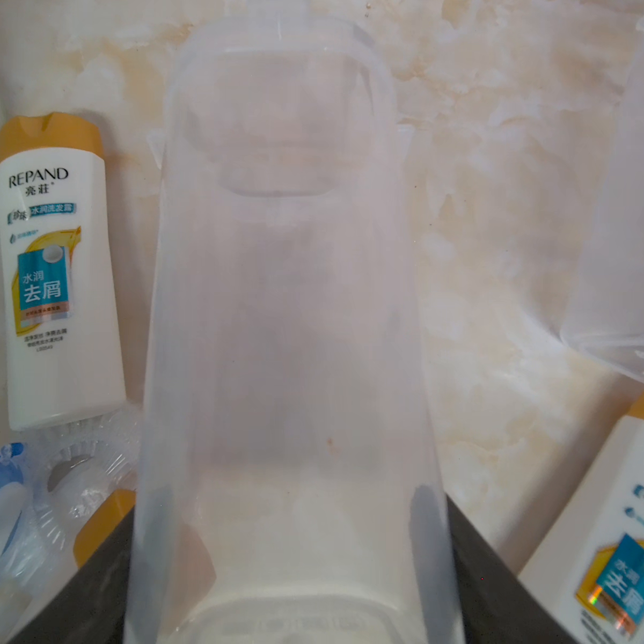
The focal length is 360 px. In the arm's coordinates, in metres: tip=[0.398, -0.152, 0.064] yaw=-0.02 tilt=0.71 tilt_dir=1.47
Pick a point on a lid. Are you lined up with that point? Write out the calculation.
Lid: at (55, 130)
Where the gripper would land, going straight down: (279, 475)
Gap right in the image: about -0.092 m
Gap up in the image: about 0.127 m
Image right, in the arm's axes = (cos(yaw), sin(yaw)) = (cos(-0.02), sin(-0.02)) = (1.000, -0.020)
Image up, in the arm's axes = (-sin(yaw), cos(yaw)) = (0.020, 1.000)
Move = gap right * image right + gap up * image up = -0.092 * (1.000, -0.020) + 0.127 * (0.020, 1.000) = (-0.089, 0.129) m
New position = tip + move = (0.398, -0.152) + (-0.089, 0.129) = (0.309, -0.023) m
Distance to move = sqrt((-0.089)^2 + 0.129^2) = 0.157 m
Lined up (within 0.02 m)? 0.157 >= 0.02, so no
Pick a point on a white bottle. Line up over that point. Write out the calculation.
White bottle: at (66, 381)
Where the gripper would land, going straight down: (279, 475)
Gap right in the image: about -0.077 m
Gap up in the image: about 0.033 m
Image right, in the arm's axes = (cos(yaw), sin(yaw)) = (cos(-0.02), sin(-0.02)) = (1.000, -0.020)
Image up, in the arm's axes = (-sin(yaw), cos(yaw)) = (0.020, 1.000)
Move = gap right * image right + gap up * image up = -0.077 * (1.000, -0.020) + 0.033 * (0.020, 1.000) = (-0.076, 0.035) m
New position = tip + move = (0.398, -0.152) + (-0.076, 0.035) = (0.322, -0.117) m
Distance to move = sqrt((-0.076)^2 + 0.035^2) = 0.084 m
Already lined up (within 0.02 m)? 0.084 >= 0.02, so no
